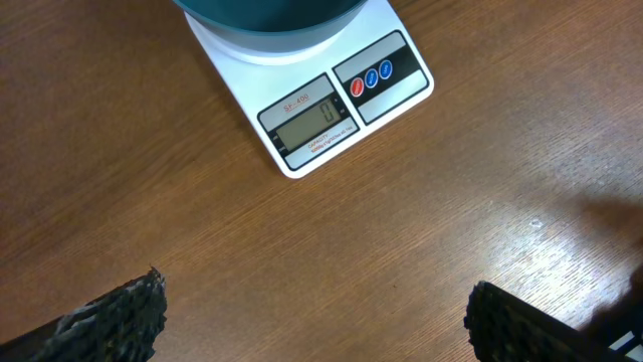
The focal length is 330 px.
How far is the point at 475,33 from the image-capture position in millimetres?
302

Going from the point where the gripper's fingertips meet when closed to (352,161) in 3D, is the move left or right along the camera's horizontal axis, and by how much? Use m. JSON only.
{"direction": "right", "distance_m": 0.027}

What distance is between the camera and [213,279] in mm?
276

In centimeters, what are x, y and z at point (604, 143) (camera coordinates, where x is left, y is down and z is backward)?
(-26.5, -3.6, -30.2)

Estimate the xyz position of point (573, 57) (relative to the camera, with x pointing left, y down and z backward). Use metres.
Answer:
(-0.238, -0.117, -0.306)

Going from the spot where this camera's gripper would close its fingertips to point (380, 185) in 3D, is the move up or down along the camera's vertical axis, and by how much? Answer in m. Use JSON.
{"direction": "up", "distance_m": 0.030}

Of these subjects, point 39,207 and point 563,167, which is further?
point 563,167

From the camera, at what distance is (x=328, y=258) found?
0.927 ft

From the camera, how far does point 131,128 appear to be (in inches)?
11.04

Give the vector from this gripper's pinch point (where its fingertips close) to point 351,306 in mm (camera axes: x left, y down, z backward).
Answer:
(-26, 74, -186)

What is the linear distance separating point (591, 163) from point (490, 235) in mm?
119

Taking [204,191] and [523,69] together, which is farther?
[523,69]

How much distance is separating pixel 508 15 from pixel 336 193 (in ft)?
0.771

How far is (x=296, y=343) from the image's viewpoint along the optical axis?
0.909 ft

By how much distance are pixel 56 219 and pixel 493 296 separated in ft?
1.075

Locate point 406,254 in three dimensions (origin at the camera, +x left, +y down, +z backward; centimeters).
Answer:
(-7.4, 6.4, -28.7)

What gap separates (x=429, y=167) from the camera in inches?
11.51

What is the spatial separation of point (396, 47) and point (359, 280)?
20.1 cm

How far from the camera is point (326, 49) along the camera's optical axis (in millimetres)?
270

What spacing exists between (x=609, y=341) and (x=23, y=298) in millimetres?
495

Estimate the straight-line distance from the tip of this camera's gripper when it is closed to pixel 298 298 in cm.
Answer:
19.6

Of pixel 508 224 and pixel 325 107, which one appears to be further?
pixel 508 224

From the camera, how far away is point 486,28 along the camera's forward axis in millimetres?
303

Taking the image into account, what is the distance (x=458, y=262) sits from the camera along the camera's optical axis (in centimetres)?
28.9

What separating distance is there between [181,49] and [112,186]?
5.24 inches
